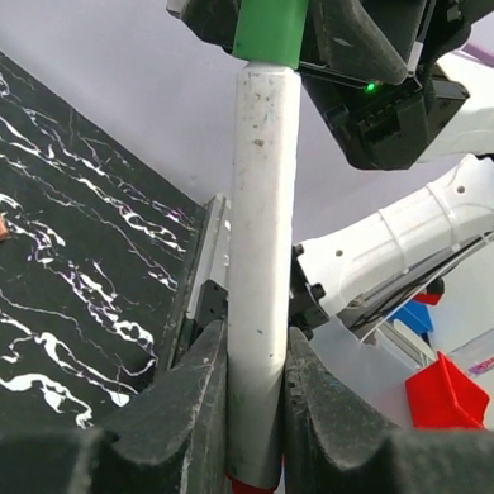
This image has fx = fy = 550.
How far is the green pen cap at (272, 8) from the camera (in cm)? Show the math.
Actual size ≈ 1.2 cm
Opposite edges: (240, 4), (305, 14)
Size in pixels = √((305 − 240)² + (14 − 4)²) = 66 px
Depth = focal length × actual size / size in pixels = 550 × 1.2 / 66 = 10.0 cm
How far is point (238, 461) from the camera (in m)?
0.114
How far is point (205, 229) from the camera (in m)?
0.727
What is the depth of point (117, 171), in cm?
65.9
